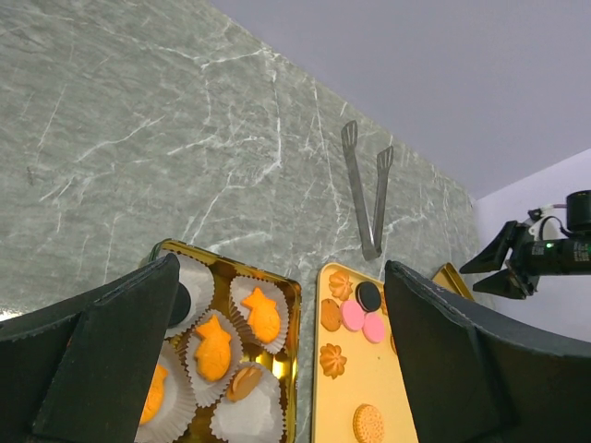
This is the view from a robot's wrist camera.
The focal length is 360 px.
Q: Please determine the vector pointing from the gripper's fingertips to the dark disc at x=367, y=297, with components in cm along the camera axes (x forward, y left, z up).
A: [39.8, -11.8, -9.4]
